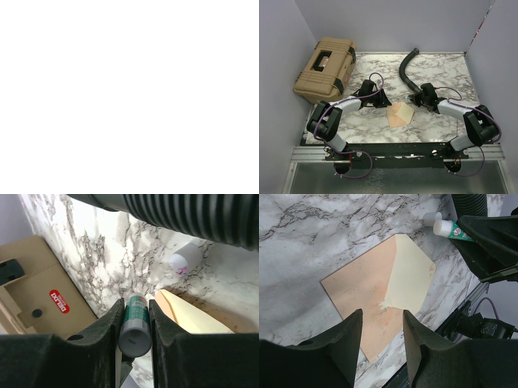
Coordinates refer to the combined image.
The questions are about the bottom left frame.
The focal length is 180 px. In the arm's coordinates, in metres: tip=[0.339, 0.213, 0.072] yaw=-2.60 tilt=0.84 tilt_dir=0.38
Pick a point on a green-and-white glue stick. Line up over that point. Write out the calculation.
Green-and-white glue stick: pixel (134, 327)
Where the gripper would land: (142, 301)
Offset right in the image ≈ 0.027 m, after correcting for the viewing angle (in raw pixels, the point is left of the landing spot)
Offset up in the image ≈ 0.022 m, after correcting for the viewing angle (in raw pixels, the point is below the landing spot)
Image right, in the arm's axes = (cos(yaw), sin(yaw)) = (cos(-2.60), sin(-2.60)) = (-0.857, -0.516)
Image up, in the arm's axes = (-sin(yaw), cos(yaw)) = (0.516, -0.857)
Move = offset right × image right + offset up × image up = 0.027 × (-0.857, -0.516) + 0.022 × (0.516, -0.857) = (-0.012, -0.033) m
Goal = tip + move = (0.339, 0.213) + (-0.012, -0.033) = (0.327, 0.180) m
Distance to move = √((-0.012)² + (-0.033)²) = 0.035 m
Lined up before moving (within 0.02 m)? 0.035 ≥ 0.02, so no
